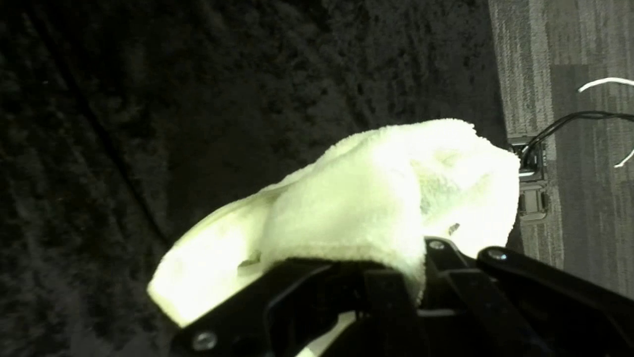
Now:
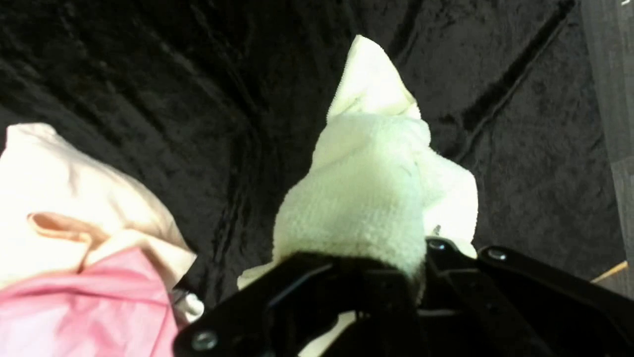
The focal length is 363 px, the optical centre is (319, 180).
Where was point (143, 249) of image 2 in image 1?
out of view
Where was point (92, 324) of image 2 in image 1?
out of view
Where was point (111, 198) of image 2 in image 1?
out of view
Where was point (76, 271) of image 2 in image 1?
out of view
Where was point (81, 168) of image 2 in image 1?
out of view
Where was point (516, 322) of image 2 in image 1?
on the gripper
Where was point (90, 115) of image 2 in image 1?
out of view
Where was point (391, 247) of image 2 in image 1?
moved
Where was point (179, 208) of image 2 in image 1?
out of view
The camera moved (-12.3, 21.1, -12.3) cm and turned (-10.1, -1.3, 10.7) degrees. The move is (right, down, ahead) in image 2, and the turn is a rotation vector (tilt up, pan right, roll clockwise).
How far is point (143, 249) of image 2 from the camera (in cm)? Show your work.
In image 1: out of view, so can't triangulate
Depth ~ 30.1 cm
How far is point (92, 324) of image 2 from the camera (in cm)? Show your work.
In image 1: out of view, so can't triangulate
Depth ~ 26.3 cm
